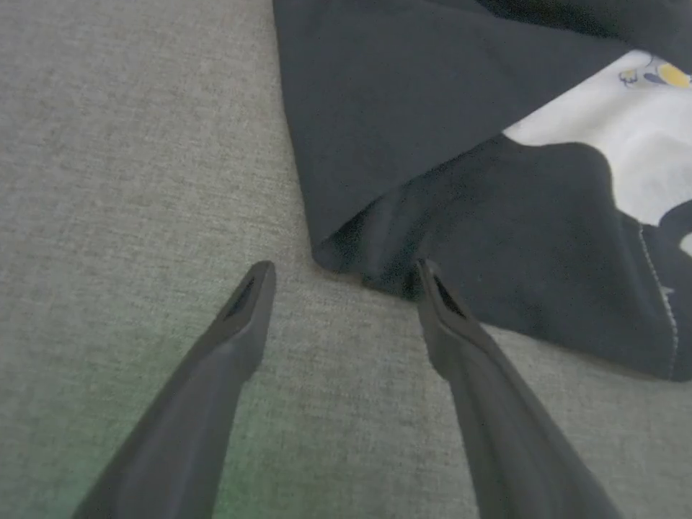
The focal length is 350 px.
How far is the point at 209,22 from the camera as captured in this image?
14.4cm

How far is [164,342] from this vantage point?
9.4cm

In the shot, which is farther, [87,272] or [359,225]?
[359,225]

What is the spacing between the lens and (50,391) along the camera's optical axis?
0.278 ft

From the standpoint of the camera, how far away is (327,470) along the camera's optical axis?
92 mm

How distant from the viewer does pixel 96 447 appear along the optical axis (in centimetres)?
8.3

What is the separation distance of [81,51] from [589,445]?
0.22 meters

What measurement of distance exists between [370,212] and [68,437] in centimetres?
10.4

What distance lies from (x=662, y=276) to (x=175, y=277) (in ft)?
0.56

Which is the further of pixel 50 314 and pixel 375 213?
pixel 375 213

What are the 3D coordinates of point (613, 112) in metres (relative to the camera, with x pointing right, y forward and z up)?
(0.120, 0.159, 0.066)

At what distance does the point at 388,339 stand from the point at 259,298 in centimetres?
4.0

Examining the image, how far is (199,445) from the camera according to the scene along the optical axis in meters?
0.06

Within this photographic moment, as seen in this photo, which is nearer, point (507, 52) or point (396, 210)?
point (396, 210)

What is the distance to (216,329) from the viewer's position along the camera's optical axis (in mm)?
82

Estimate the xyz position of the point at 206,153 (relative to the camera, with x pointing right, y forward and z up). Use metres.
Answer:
(-0.048, 0.118, 0.036)

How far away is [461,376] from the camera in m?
0.08

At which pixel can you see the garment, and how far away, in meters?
(447, 145), 0.137 meters
